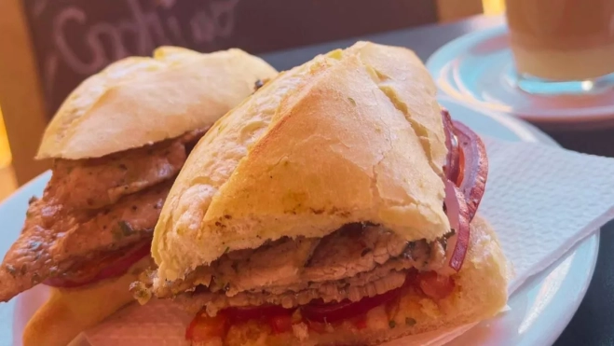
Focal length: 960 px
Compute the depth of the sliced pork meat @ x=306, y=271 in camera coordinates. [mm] 268 millimetres
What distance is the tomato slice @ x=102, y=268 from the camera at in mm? 320 millimetres
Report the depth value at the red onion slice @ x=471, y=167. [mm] 312 millimetres
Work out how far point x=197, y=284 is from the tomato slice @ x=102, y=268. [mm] 60 millimetres
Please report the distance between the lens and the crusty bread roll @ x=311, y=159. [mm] 262 millimetres
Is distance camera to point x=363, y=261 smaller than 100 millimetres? no
